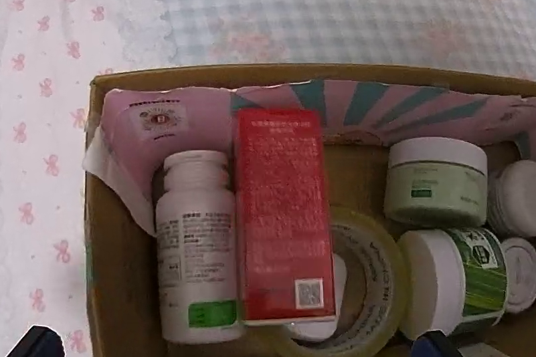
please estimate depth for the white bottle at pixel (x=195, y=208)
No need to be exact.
Approximately 222 mm.
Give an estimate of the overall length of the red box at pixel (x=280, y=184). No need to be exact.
It's 101 mm long.
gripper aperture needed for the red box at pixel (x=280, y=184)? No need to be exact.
Close to 42 mm.
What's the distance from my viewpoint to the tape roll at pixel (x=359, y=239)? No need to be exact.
It's about 242 mm away.
